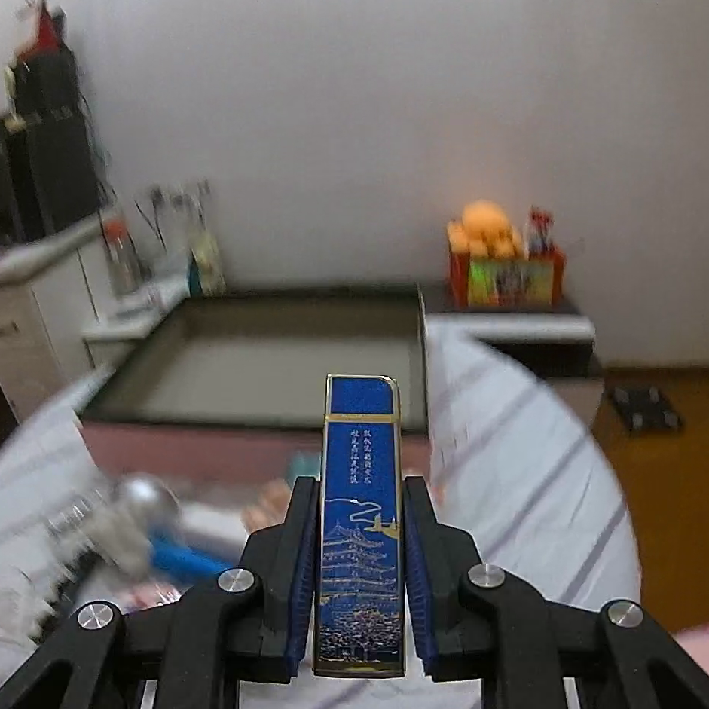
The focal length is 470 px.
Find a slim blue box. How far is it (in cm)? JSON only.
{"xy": [360, 539], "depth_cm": 9.7}
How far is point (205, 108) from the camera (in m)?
1.203
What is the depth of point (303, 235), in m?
1.427
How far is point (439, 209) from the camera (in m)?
1.360
